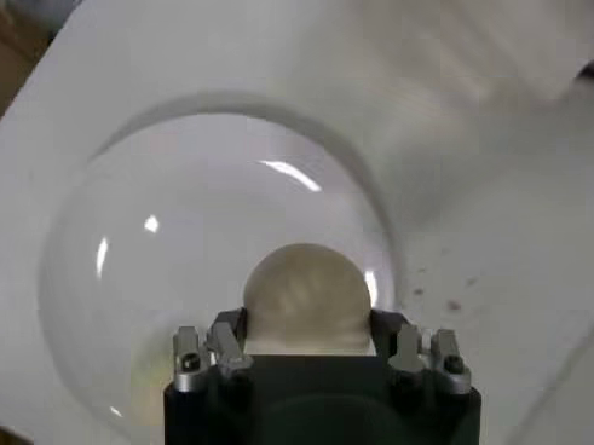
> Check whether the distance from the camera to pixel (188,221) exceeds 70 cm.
No.
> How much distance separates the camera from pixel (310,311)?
Around 21.0 cm.
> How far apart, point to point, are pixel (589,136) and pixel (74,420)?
Around 59.0 cm.
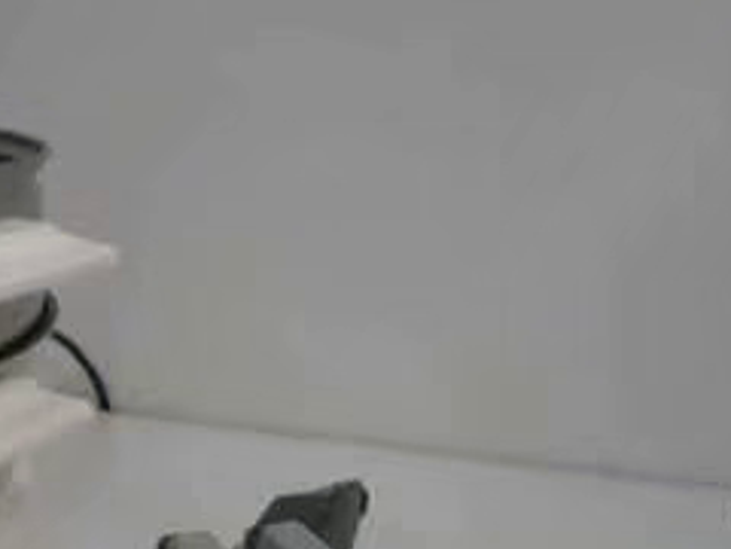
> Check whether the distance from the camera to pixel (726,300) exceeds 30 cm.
Yes.
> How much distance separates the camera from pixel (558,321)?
Around 65.8 cm.
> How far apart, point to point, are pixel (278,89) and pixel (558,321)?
Around 24.5 cm.
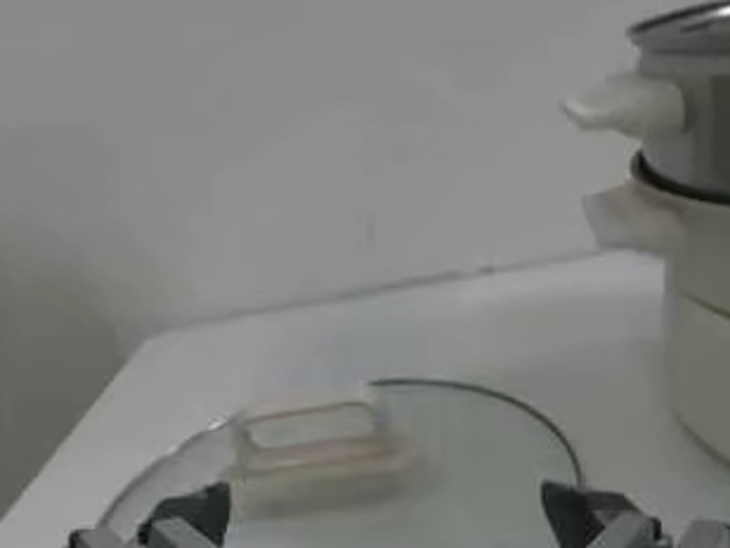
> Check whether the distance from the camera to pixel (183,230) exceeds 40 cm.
Yes.
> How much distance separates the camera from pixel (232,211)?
Around 76.0 cm.
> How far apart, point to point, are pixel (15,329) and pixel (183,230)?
Around 21.9 cm.
